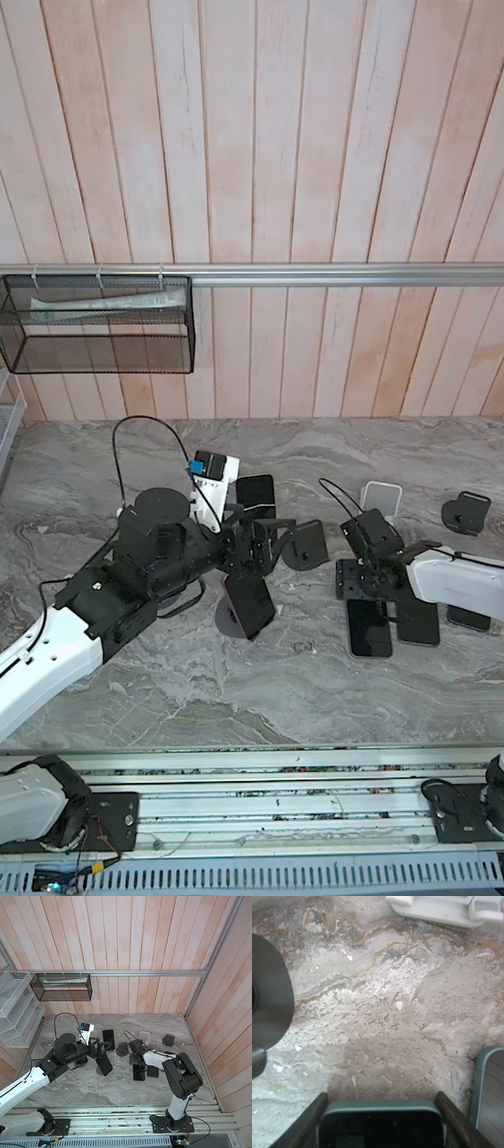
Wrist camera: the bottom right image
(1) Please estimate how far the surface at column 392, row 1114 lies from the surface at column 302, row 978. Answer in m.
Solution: 0.101 m
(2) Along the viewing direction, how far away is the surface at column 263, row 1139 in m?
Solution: 0.103 m
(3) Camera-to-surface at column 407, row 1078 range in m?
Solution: 0.099 m
